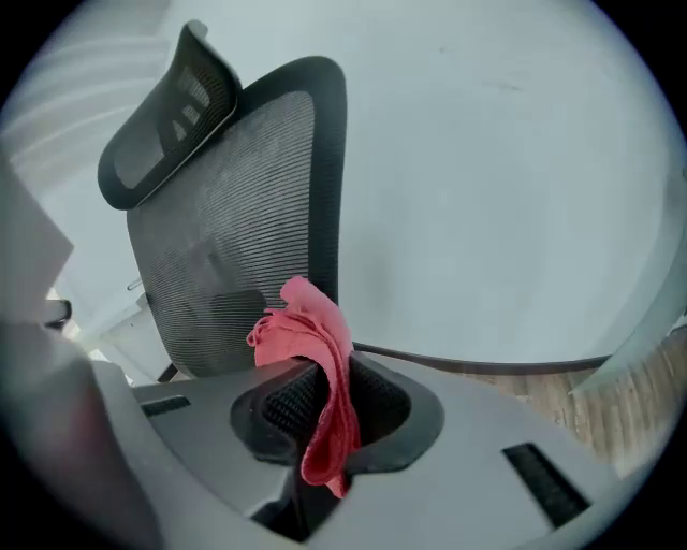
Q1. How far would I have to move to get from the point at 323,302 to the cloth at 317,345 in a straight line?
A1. roughly 3.2 cm

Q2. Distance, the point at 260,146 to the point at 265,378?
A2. roughly 21.4 cm

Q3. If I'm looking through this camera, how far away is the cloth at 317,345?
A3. roughly 10.2 cm

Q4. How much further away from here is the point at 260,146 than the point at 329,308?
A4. roughly 2.5 cm

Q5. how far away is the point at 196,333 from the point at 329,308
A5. roughly 26.5 cm

